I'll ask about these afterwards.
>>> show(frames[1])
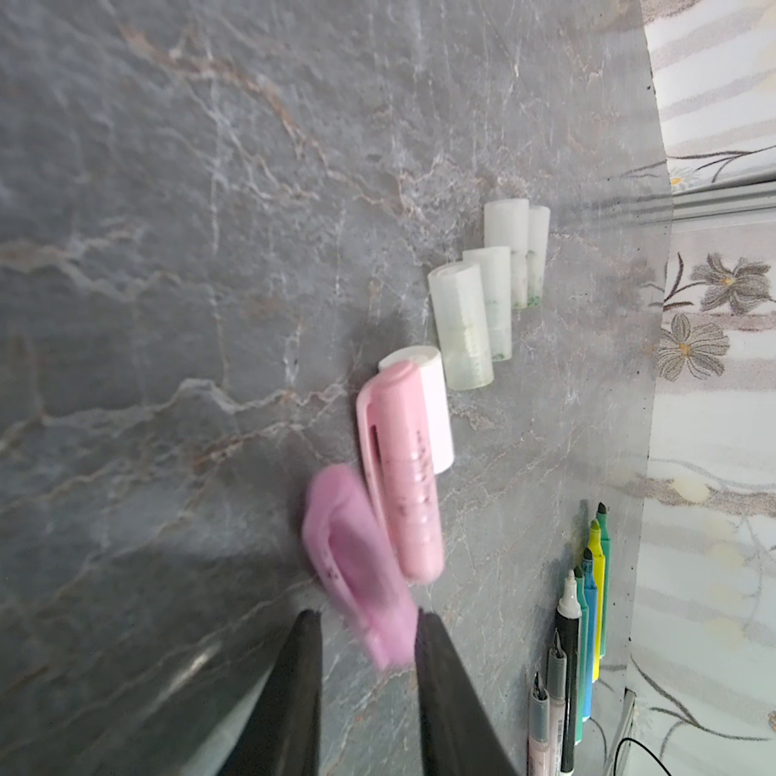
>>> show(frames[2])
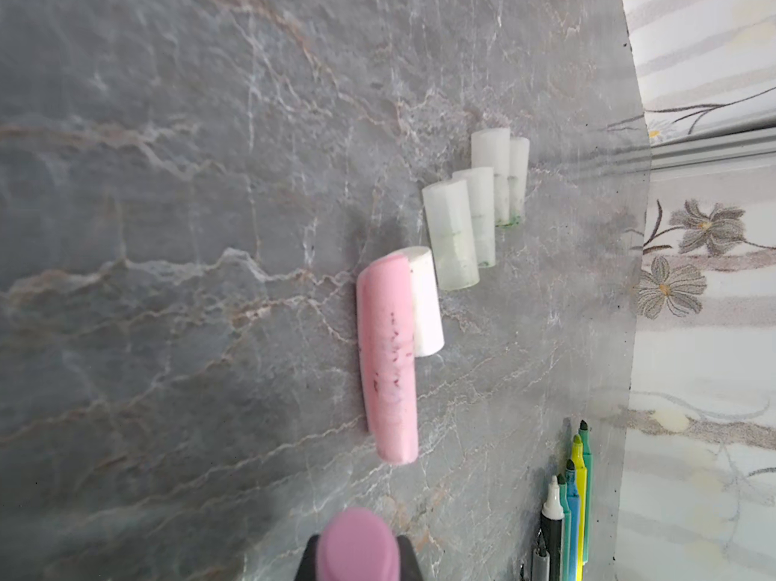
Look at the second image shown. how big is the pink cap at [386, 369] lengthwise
About 58 millimetres, I think.
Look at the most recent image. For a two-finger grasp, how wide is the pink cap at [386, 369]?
16 millimetres
